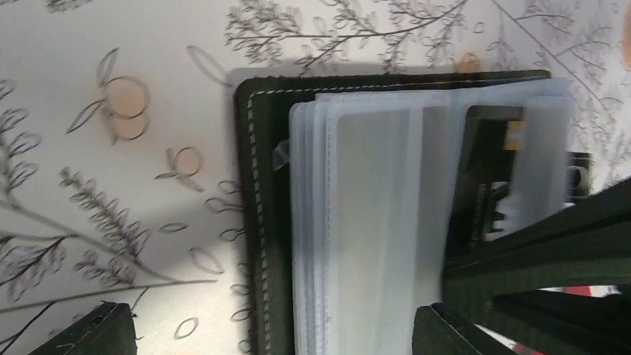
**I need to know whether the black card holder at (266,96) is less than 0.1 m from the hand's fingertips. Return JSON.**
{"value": true}

